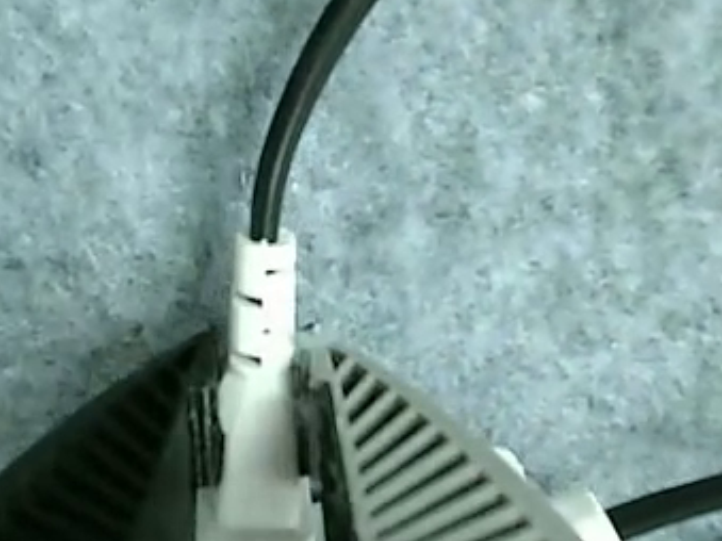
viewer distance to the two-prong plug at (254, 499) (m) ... 0.115
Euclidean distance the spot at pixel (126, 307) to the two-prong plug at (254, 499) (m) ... 0.033
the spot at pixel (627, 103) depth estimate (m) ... 0.116
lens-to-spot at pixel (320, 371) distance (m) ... 0.118
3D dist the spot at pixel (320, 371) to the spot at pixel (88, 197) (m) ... 0.038
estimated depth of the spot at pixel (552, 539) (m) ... 0.093
